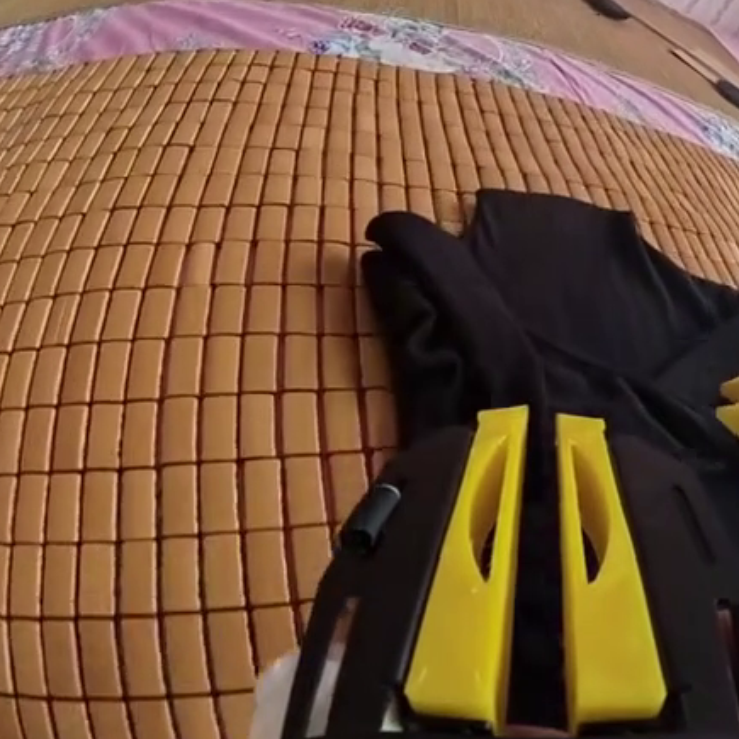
Estimate how far from the lens the surface at (493,340) is.
A. 21.1 centimeters B. 14.8 centimeters C. 30.2 centimeters
Answer: C.
which one is more distant the surface at (403,683) or the surface at (575,223)
A. the surface at (575,223) B. the surface at (403,683)
Answer: A.
What's the distance between the surface at (575,223) and the surface at (563,4)?
A. 58.6 centimeters B. 87.8 centimeters
Answer: B.
